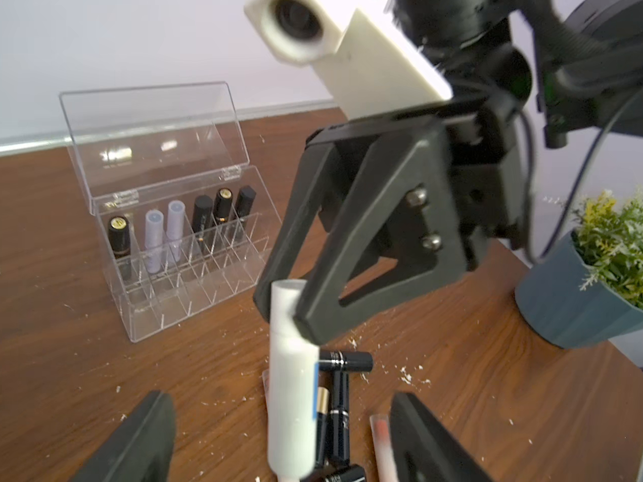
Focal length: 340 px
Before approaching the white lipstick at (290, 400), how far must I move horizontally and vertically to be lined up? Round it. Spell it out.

right: zero centimetres / down: three centimetres

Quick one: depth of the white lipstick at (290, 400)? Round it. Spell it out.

twelve centimetres

